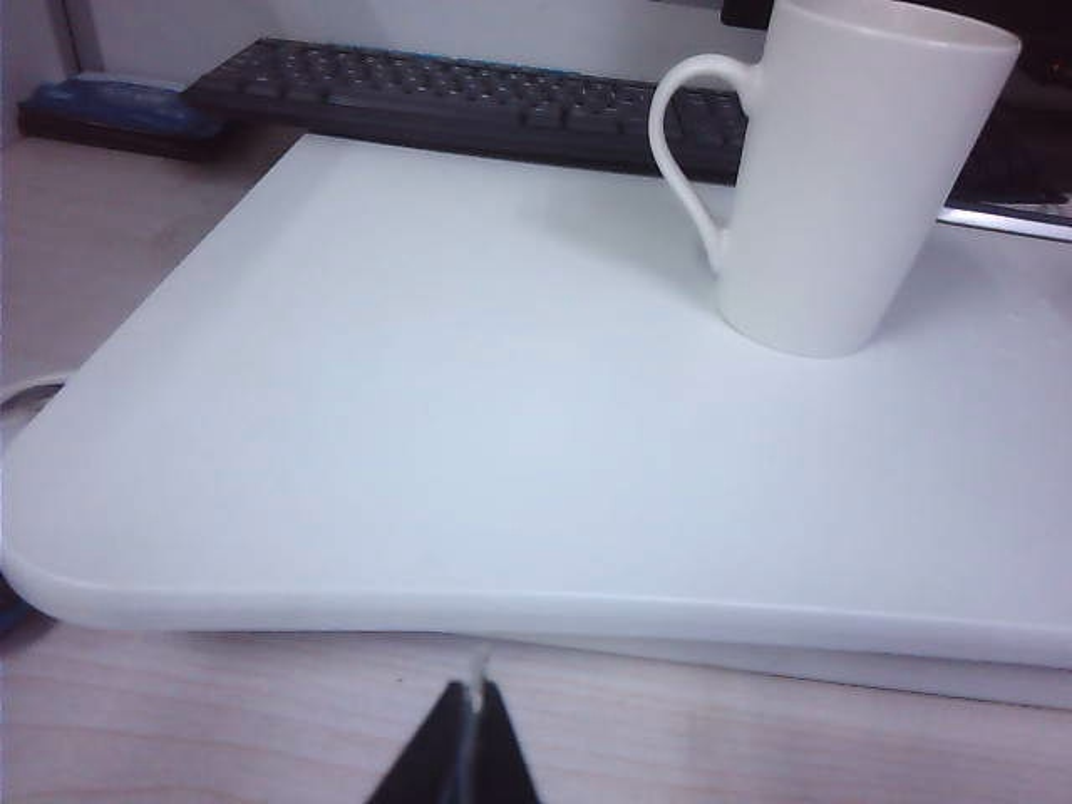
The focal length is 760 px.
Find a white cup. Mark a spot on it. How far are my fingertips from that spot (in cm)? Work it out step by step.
Where the fingertips would meet: pixel (475, 708), depth ≈ 9.5 cm
White cup: pixel (855, 176), depth ≈ 26.8 cm
Ahead = object depth − fingertip depth = 26.8 − 9.5 = 17.3 cm
Right of the fingertips ≈ 11.6 cm
Down from the fingertips ≈ -11.8 cm
Distance = √(ahead² + right² + down²) = √(17.3² + 11.6² + (-11.8)²) = 23.9 cm
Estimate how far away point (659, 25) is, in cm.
53.4
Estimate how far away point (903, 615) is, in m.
0.214
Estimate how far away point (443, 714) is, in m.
0.087
